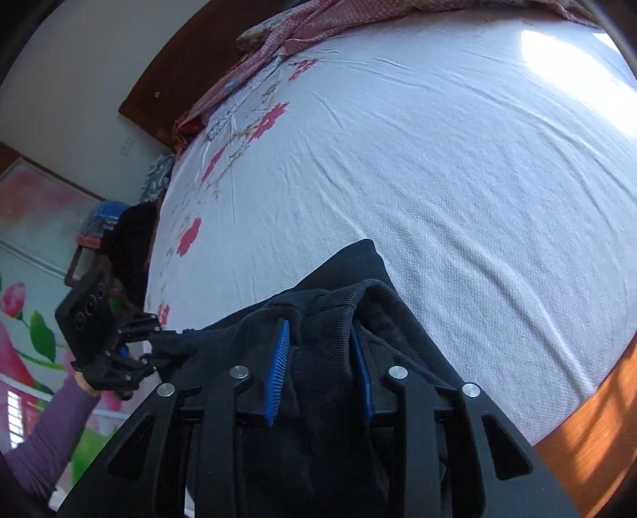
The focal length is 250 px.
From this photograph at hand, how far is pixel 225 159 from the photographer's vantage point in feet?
1.70

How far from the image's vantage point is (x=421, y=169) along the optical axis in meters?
0.18

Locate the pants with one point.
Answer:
(330,398)

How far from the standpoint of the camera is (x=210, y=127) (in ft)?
2.70

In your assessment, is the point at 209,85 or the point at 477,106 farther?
the point at 209,85

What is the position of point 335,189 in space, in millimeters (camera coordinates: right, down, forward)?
(17, -78, 237)

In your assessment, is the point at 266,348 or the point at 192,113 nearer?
the point at 266,348

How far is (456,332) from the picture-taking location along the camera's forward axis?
13.2cm

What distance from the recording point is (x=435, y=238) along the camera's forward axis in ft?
0.52

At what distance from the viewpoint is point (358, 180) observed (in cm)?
22.2

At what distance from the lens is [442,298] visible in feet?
0.47

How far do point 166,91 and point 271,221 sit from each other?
70.25 inches

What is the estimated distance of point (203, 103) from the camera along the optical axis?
37.32 inches

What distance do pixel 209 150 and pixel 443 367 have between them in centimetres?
87.7

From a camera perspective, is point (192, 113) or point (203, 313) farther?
point (192, 113)

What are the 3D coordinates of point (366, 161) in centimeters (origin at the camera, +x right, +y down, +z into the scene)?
(4.8, -10.4, 22.4)

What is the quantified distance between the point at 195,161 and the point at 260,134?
50.7cm

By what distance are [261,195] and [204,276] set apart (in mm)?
156
